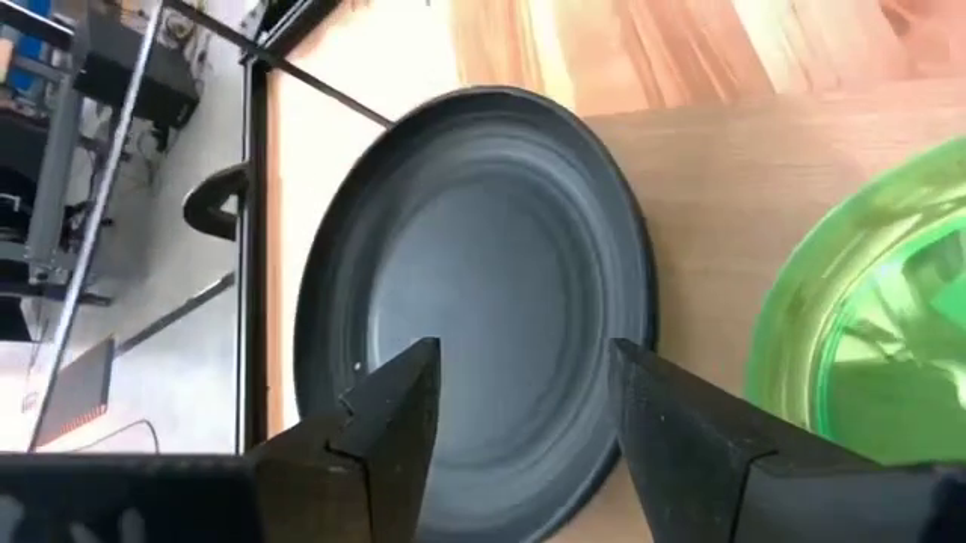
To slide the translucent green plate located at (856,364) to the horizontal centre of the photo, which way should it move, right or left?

left

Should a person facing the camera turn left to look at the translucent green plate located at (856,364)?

yes

